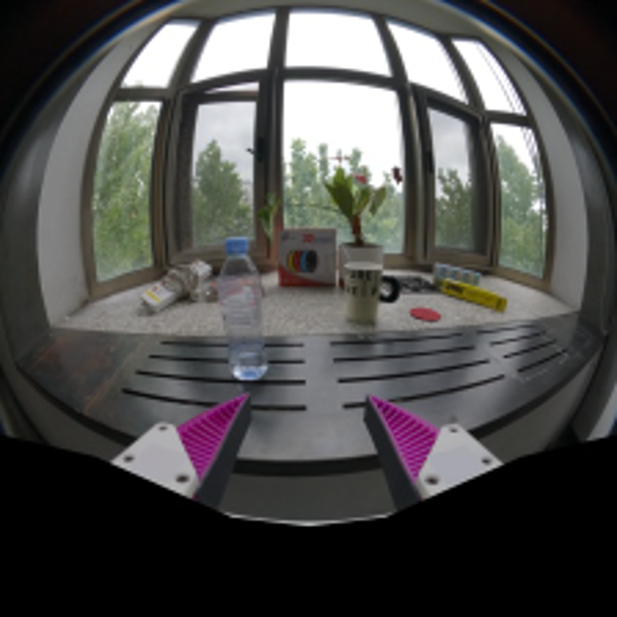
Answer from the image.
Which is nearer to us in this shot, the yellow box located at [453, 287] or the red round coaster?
red round coaster
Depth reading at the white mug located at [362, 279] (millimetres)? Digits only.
528
